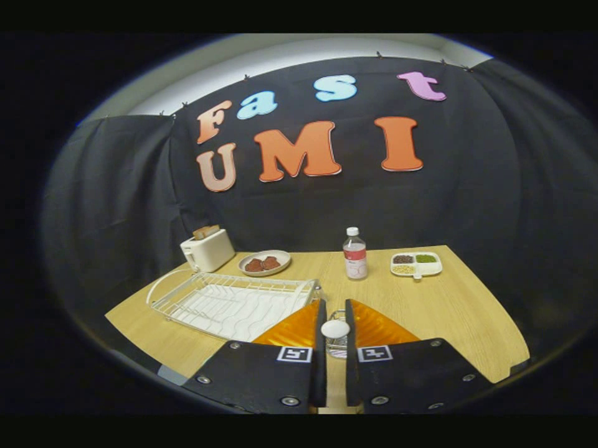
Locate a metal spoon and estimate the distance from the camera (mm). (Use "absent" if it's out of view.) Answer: absent
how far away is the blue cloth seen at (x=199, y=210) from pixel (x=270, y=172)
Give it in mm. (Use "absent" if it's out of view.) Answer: absent
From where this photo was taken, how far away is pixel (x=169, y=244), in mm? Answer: 1058 millimetres
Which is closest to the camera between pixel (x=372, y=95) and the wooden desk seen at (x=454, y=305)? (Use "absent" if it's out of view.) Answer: the wooden desk seen at (x=454, y=305)
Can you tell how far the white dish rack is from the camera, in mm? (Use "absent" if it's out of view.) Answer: 512 millimetres
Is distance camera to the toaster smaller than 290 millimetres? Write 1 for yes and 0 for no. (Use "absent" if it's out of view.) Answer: 0
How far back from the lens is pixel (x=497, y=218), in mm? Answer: 525 millimetres
